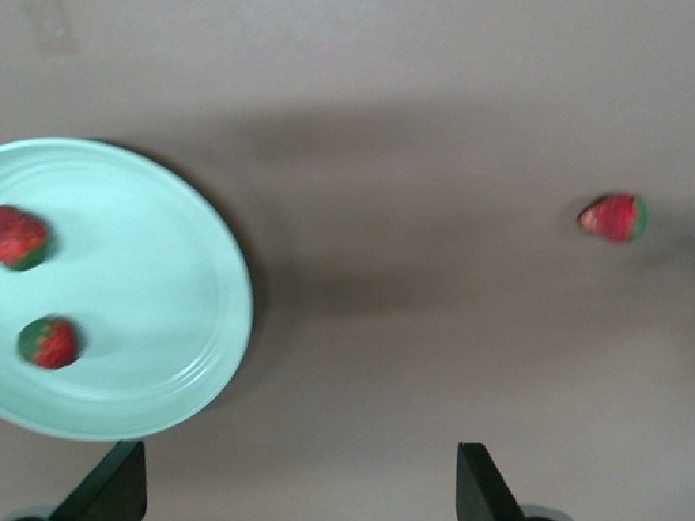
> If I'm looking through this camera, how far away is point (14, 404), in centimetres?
~33.4 cm
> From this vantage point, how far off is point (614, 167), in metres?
~0.333 m
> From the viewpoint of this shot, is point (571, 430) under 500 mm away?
Yep
